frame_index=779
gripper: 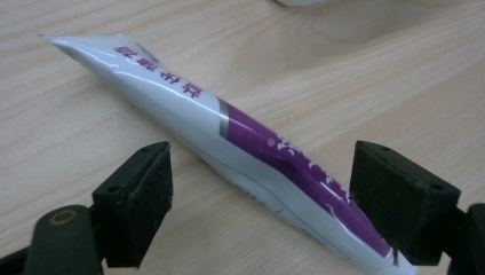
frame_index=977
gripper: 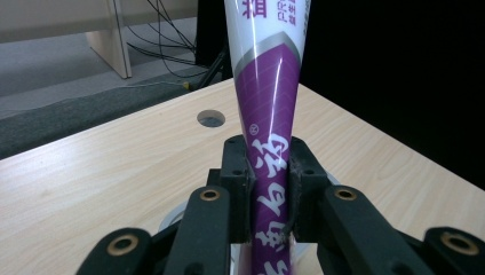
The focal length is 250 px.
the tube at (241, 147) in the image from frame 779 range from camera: 4.3 inches
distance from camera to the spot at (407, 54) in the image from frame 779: 6.8 inches
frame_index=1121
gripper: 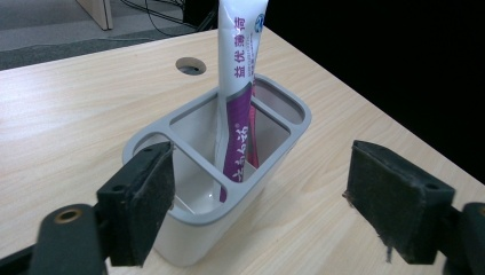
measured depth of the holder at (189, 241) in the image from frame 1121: 6.0 inches
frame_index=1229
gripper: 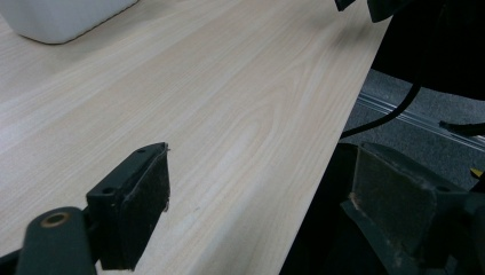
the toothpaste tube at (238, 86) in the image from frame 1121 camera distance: 6.9 inches
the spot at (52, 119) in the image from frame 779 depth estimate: 4.7 inches
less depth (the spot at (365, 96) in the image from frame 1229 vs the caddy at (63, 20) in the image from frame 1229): The caddy at (63, 20) in the image from frame 1229
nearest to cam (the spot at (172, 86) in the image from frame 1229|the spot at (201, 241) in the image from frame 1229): The spot at (201, 241) in the image from frame 1229
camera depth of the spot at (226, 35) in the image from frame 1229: 11.1 inches
